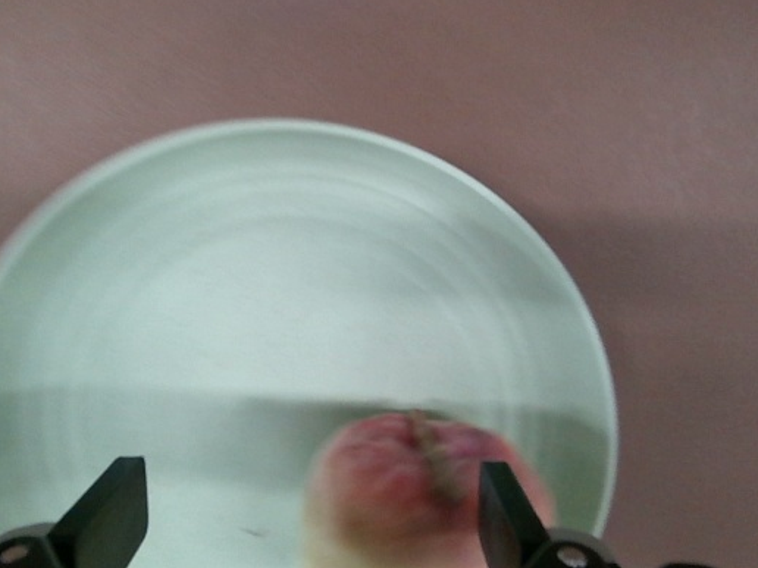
To aim at the peach at [426, 511], where should the TCP go, across and up or down (centimeters)? -> 3.2 centimeters right and 1.2 centimeters down
